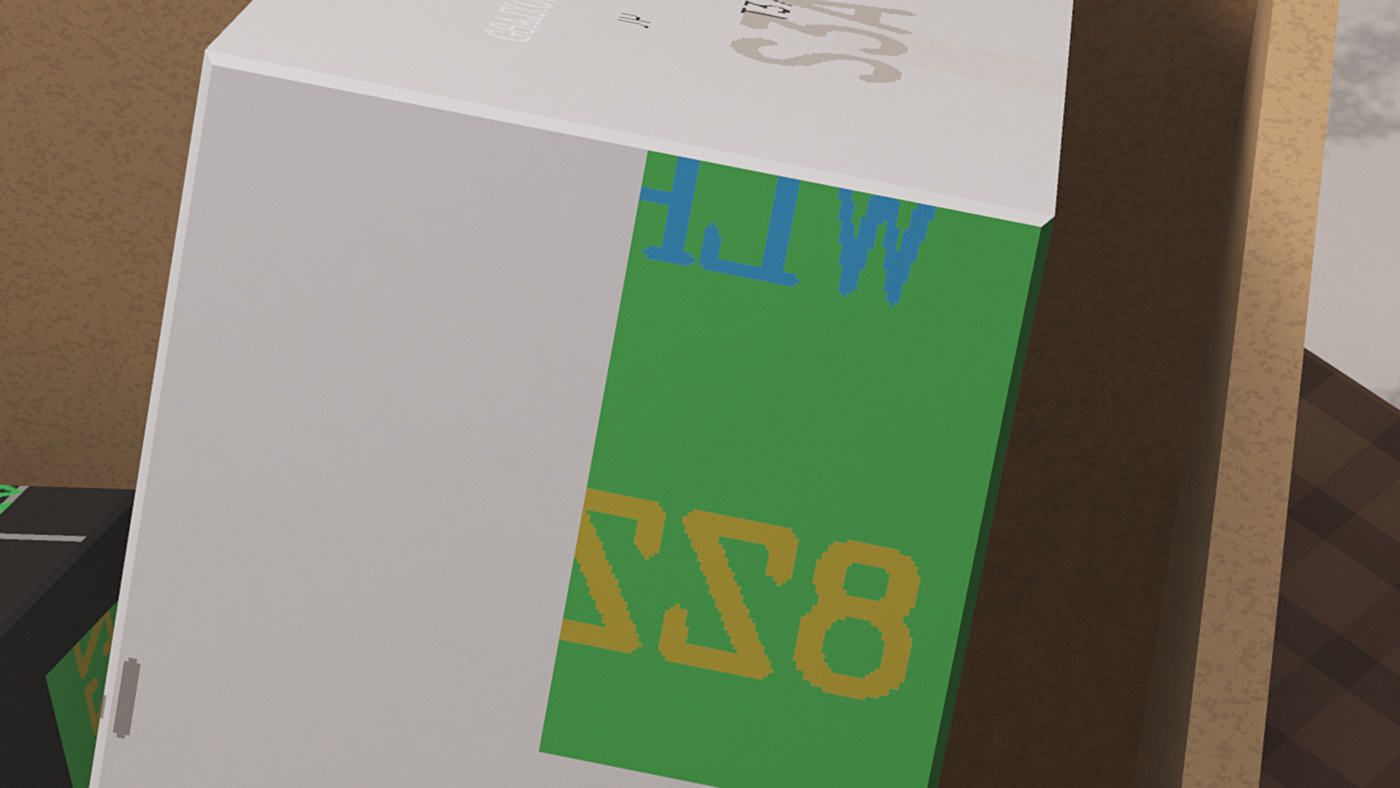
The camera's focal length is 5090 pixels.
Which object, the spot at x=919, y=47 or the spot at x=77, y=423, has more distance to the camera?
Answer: the spot at x=77, y=423
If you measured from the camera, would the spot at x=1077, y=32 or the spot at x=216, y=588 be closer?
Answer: the spot at x=216, y=588
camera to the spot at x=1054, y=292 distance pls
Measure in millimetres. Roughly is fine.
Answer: 584 millimeters
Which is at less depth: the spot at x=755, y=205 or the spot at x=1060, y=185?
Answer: the spot at x=755, y=205
